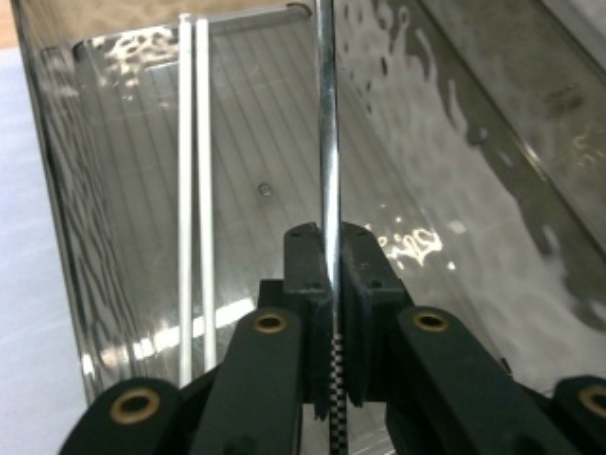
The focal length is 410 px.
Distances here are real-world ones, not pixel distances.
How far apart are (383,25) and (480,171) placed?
88 millimetres

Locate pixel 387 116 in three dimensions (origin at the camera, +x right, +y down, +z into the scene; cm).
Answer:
(4.4, -5.9, 21.9)

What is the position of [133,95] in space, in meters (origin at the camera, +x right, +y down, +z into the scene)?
(-0.094, -0.073, 0.224)

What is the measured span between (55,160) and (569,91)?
204mm

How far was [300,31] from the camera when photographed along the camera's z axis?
0.260 metres

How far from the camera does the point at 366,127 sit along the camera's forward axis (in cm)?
23.3

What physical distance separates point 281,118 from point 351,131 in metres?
0.040

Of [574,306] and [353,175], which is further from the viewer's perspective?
[353,175]

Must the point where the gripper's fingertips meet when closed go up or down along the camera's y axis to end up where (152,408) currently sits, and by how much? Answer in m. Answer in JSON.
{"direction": "down", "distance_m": 0.017}

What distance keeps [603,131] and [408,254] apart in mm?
95

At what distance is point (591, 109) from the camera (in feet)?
0.572

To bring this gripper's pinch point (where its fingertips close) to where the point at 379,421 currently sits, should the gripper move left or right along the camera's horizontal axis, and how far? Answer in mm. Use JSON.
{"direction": "right", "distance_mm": 25}

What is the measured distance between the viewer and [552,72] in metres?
0.186

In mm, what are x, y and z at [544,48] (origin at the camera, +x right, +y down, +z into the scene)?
(108, -80, 186)

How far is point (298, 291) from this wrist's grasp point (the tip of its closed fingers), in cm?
3.5

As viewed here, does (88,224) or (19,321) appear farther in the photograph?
(19,321)

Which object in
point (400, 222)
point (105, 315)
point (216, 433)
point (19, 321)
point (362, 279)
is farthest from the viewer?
point (400, 222)

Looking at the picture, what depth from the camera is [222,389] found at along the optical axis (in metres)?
0.056

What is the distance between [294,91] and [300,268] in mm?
175

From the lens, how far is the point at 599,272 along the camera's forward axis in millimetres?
133

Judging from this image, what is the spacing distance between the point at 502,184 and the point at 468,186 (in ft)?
0.061

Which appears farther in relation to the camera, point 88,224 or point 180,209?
point 180,209

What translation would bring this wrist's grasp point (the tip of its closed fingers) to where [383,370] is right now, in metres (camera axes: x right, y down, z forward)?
(0.009, 0.020, -0.035)

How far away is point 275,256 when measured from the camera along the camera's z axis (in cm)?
19.4

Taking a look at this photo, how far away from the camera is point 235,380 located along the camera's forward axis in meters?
0.058

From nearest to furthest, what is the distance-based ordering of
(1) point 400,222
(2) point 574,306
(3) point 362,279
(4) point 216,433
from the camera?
(4) point 216,433, (3) point 362,279, (2) point 574,306, (1) point 400,222

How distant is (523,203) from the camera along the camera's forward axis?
15.3 centimetres
